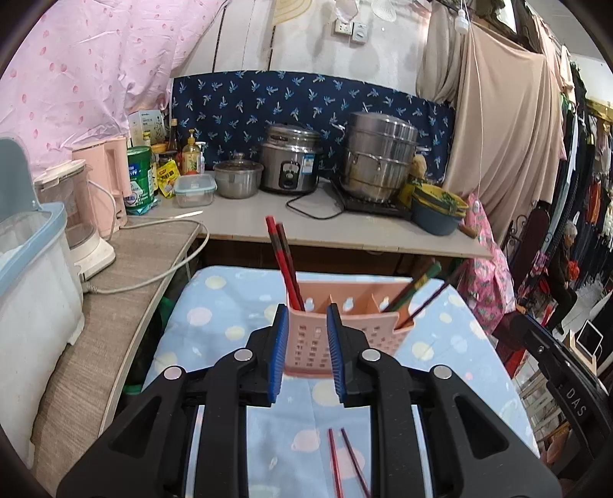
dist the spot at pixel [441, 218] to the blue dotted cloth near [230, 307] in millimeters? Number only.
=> 736
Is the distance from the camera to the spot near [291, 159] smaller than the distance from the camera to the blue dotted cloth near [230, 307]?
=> No.
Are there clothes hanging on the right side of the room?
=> Yes, several garments are hanging there.
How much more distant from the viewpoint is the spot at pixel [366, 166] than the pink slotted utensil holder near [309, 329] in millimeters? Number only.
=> 494
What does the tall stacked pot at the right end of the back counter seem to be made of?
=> Shiny metal, likely stainless steel
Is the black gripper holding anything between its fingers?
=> No, nothing
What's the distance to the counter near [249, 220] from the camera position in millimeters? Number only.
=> 677
